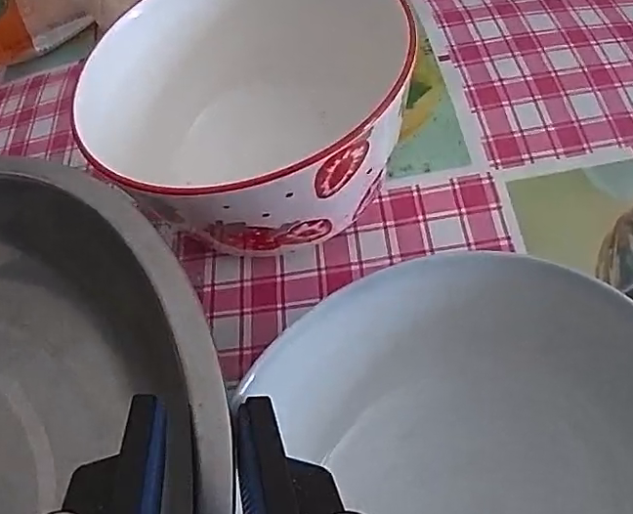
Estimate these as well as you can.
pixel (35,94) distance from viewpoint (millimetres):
294
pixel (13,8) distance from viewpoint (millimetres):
288
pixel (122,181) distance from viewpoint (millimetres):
161
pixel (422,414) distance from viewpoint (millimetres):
148
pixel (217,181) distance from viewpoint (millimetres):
223
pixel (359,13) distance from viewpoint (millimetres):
197
